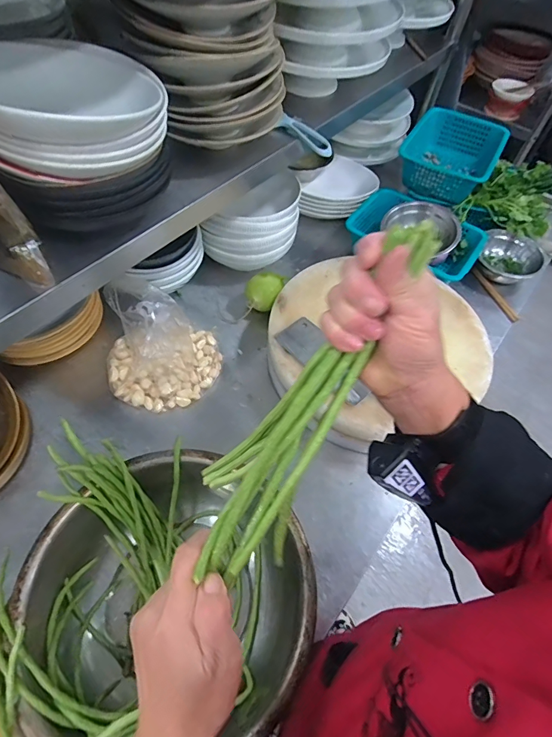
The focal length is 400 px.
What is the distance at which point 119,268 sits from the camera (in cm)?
91.1

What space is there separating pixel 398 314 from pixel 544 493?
190 millimetres

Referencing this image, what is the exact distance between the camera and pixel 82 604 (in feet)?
1.82

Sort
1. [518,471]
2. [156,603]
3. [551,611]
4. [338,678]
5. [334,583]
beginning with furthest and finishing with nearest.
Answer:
[334,583] > [338,678] > [518,471] > [156,603] > [551,611]

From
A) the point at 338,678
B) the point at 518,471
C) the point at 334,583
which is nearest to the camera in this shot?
the point at 518,471

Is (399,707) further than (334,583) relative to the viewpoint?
No

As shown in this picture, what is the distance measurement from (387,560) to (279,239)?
1122 mm

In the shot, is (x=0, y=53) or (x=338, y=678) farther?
(x=0, y=53)

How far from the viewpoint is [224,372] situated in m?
0.81

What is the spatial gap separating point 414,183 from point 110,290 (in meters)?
0.81

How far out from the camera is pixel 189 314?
35.50 inches

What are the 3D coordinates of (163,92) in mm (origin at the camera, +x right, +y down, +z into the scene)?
(-135, -331, 486)

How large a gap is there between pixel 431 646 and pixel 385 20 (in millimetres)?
987

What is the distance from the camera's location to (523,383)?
1986 millimetres

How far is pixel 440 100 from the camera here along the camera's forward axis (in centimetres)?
116.8

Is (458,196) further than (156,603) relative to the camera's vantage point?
Yes

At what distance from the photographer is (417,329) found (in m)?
0.26

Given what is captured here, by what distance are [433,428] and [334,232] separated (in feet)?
2.86

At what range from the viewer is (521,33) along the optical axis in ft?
5.94

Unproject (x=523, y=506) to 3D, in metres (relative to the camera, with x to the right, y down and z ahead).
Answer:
(0.189, 0.106, 0.309)

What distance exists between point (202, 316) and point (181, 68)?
446 millimetres

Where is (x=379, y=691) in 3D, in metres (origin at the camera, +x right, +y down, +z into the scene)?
(0.070, 0.219, 0.274)

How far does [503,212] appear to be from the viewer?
1.01 metres
